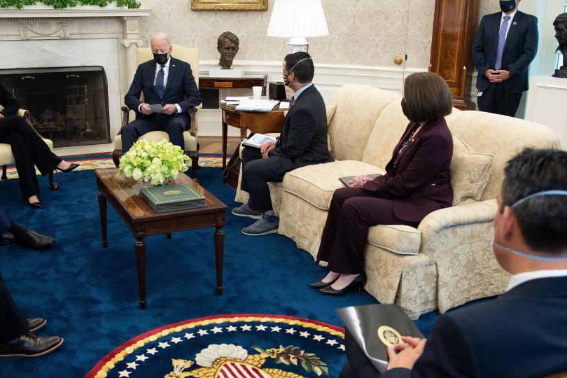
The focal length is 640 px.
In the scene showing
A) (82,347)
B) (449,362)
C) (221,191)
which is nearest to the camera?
(449,362)

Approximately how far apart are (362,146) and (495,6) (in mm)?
2553

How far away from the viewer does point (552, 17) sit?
20.0 feet

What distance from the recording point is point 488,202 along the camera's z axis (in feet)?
11.3

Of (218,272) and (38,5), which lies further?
(38,5)

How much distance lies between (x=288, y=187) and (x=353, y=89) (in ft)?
3.44

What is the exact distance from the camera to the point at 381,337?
196 cm

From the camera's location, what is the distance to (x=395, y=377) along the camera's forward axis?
5.39ft

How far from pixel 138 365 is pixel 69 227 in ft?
6.52

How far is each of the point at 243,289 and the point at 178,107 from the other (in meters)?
2.37

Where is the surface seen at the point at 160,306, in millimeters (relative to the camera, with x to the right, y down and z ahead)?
(-655, 629, 3386)

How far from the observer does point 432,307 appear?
3.40 meters

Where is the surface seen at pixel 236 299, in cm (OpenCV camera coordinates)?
(-26, 60, 349)

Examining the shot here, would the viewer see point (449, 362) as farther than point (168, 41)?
No

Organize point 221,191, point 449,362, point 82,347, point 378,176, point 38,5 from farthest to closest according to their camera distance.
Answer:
point 38,5
point 221,191
point 378,176
point 82,347
point 449,362

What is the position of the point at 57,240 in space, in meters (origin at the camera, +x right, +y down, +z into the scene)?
(-1.54, 0.35, 4.31)

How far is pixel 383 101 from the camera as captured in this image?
4516 millimetres

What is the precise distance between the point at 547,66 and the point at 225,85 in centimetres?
330

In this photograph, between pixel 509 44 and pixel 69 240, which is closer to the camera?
pixel 69 240

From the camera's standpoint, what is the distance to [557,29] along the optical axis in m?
5.39

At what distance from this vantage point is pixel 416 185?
11.0ft

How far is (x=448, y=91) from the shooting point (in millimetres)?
3302

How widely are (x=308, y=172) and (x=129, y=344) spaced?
5.74ft
